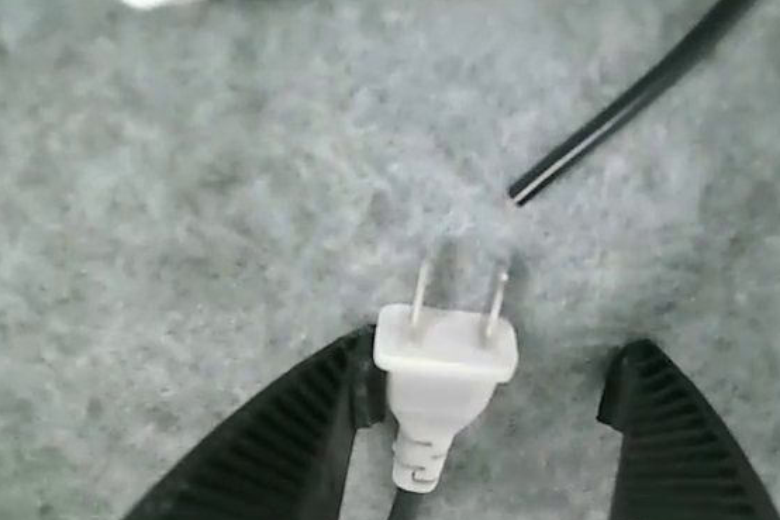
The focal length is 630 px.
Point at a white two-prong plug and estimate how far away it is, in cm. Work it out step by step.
Pixel: (442, 348)
Opposite edges: (387, 385), (516, 366)
Apparent span = √((516 - 387)² + (385 - 366)²) = 130 px
Physical span ≈ 2.3 cm
Depth = focal length · physical span / apparent span = 630 · 2.3 / 130 = 11.1 cm
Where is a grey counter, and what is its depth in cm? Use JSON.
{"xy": [187, 189], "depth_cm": 10.3}
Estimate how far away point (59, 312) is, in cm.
11.3
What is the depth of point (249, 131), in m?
0.099
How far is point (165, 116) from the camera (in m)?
0.098
